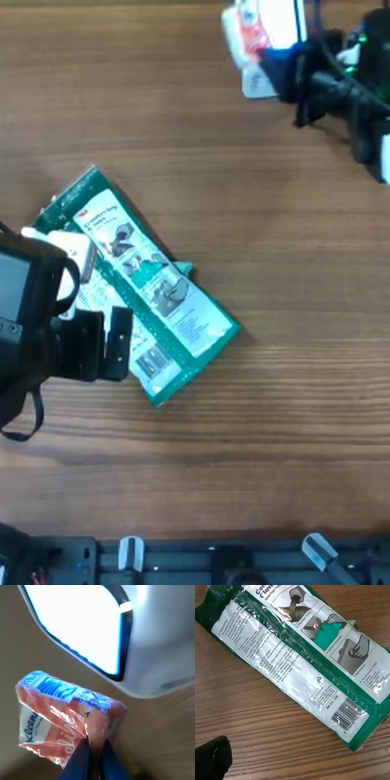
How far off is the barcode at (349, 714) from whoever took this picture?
224 millimetres
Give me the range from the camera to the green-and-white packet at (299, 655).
219 millimetres
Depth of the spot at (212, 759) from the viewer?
85 millimetres
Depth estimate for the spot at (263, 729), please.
255 millimetres
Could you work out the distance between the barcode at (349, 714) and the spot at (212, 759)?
178 millimetres
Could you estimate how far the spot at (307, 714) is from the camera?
257 millimetres
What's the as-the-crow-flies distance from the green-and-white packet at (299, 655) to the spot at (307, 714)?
90 millimetres
